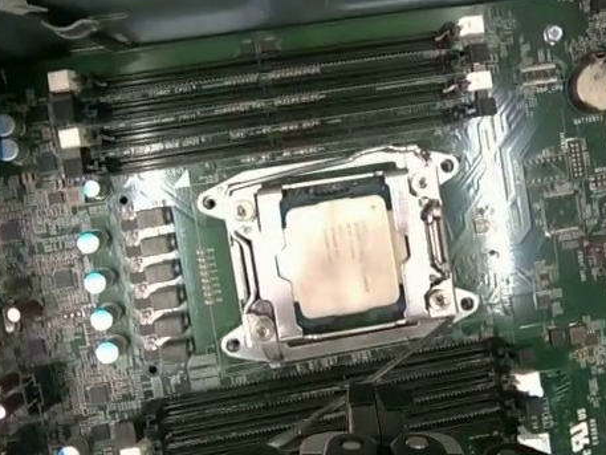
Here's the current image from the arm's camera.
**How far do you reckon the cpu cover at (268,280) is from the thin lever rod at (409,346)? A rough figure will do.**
About 62 mm

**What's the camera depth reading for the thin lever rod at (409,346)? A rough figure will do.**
About 210 mm

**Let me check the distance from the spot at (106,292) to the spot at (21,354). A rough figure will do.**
About 39 mm

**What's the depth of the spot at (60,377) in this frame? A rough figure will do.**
About 209 mm

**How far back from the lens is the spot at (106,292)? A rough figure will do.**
About 207 mm

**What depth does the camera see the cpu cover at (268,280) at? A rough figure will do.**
About 202 mm

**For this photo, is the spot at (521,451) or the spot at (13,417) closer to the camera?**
The spot at (521,451)

